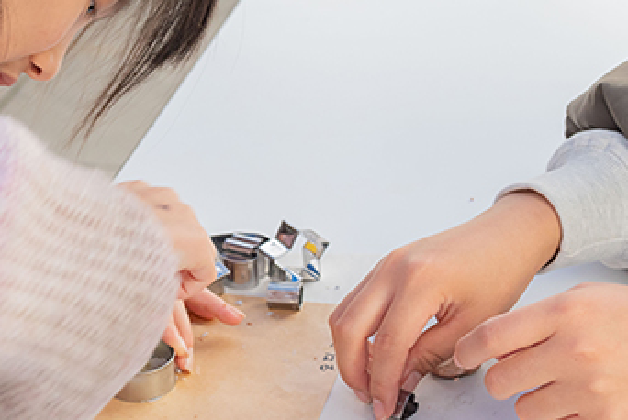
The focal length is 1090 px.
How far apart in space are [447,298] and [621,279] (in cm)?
17

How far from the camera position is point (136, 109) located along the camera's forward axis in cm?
254

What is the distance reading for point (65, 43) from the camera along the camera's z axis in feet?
2.73

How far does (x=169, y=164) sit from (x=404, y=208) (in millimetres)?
227

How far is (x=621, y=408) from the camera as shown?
625mm

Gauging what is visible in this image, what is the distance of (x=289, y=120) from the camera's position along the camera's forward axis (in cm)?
107

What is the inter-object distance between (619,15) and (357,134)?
376mm

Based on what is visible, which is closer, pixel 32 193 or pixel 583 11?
pixel 32 193

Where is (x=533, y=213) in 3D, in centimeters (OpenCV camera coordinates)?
(16, 0, 79)

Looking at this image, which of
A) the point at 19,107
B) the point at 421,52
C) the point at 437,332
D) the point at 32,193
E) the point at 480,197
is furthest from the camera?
the point at 19,107

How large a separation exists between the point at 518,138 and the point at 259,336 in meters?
0.36

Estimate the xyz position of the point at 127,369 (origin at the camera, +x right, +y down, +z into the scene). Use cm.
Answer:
(-10, 8, 56)

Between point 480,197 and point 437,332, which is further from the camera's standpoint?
point 480,197

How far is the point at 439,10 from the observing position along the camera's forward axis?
127cm

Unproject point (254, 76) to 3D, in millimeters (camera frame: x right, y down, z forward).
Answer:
(-63, -141, 1159)

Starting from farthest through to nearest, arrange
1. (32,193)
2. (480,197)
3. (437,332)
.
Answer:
(480,197) → (437,332) → (32,193)

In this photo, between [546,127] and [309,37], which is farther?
[309,37]

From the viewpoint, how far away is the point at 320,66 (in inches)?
46.0

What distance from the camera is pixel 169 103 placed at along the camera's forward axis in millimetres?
1102

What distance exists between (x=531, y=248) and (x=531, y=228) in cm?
2

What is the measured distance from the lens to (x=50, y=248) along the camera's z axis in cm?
51

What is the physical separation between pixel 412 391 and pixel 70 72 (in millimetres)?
1933

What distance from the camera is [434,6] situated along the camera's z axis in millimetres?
1281
